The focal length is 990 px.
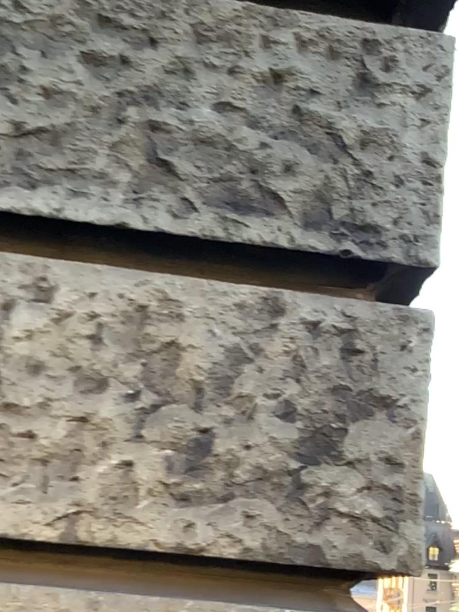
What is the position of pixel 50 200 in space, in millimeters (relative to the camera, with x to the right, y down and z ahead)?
(-286, -169, 1625)

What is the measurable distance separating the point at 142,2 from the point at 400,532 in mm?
991

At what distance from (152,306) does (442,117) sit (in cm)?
60

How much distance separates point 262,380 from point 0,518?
0.44 metres

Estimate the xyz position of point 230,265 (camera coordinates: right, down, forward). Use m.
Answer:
(0.00, -0.07, 1.67)

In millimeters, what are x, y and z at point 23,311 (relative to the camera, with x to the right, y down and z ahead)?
(-320, 9, 1567)

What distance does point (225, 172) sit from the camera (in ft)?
5.43

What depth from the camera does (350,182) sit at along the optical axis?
1.66m

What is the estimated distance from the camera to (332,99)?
1699mm

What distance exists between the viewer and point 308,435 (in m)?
1.54

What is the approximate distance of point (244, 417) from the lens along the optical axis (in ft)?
5.06

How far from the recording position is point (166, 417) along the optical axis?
153 cm

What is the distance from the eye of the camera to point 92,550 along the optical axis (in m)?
1.55

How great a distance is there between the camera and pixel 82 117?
5.47 ft

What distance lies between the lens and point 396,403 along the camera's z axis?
61.9 inches
